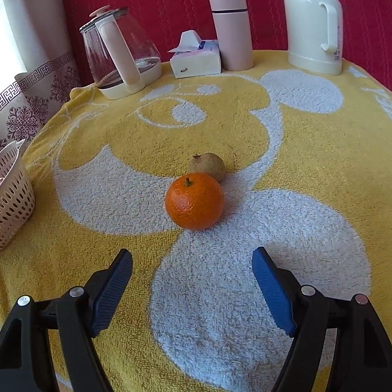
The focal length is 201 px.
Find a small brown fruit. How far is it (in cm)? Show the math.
Pixel: (207, 166)
Edge pixels: (190, 159), (225, 170)
Span in the image = sqrt((225 - 190)^2 + (170 - 159)^2) = 37 px
Actual span: about 2.9 cm
Distance = focal length * actual span / span in the image = 201 * 2.9 / 37 = 15.8 cm
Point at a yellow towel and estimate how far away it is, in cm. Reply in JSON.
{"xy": [308, 152], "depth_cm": 16.3}
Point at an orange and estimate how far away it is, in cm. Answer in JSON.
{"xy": [194, 201], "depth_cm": 12.4}
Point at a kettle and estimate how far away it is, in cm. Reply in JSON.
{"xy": [119, 54], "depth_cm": 24.5}
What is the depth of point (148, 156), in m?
0.207
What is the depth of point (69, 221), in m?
0.178
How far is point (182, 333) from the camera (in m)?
0.099
